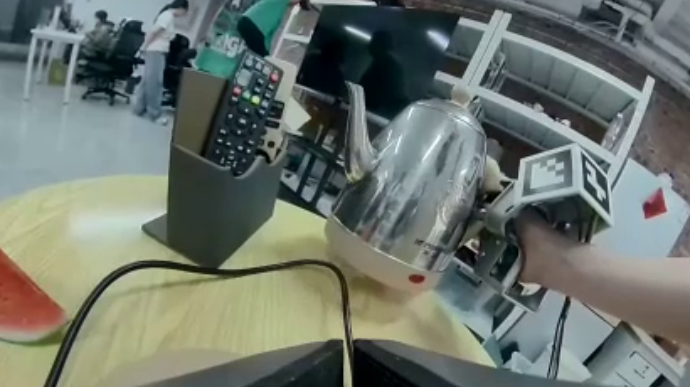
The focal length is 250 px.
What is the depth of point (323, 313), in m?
0.25
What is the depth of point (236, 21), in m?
1.09
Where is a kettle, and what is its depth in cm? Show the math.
Position in the image: (406, 206)
Edges: (349, 182), (479, 201)
Size in the image = sqrt((479 - 349)^2 + (201 - 182)^2) = 131 px
Actual size: about 13.7 cm
Distance = focal length * actual size / size in the image = 250 * 13.7 / 131 = 26.1 cm
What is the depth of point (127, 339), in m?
0.12
